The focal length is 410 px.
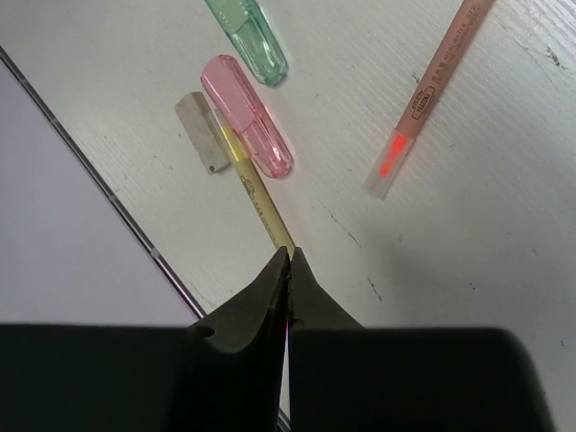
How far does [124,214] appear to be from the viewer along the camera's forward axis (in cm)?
36.9

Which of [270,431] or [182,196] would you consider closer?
[270,431]

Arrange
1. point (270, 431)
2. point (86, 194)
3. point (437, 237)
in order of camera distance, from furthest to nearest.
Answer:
point (86, 194) > point (437, 237) > point (270, 431)

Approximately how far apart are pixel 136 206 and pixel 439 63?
271 mm

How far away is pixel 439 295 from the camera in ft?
0.76

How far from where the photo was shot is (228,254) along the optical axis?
315 millimetres

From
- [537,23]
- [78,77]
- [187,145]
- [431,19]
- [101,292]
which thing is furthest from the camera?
[101,292]

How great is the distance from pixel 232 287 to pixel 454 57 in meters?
0.22

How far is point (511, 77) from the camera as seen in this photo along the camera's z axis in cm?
18.4

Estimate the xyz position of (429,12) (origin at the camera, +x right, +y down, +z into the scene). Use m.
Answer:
(0.069, -0.099, 0.195)

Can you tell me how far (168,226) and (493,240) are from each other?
245mm

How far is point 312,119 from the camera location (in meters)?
0.24

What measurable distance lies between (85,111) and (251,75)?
18.2 centimetres

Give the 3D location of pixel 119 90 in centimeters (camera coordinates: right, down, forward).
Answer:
(-13.4, -9.9, 33.0)

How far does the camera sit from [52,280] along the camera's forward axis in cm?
47.4

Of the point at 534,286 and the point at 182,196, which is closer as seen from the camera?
the point at 534,286

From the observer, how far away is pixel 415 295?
0.790ft

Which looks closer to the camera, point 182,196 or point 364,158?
point 364,158

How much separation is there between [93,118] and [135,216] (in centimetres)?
9.1

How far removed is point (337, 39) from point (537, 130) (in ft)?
0.37

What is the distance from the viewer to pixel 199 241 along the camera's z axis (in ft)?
1.08

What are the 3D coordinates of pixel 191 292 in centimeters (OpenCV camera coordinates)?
(-8.1, 6.5, 35.1)

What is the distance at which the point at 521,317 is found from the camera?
0.21m
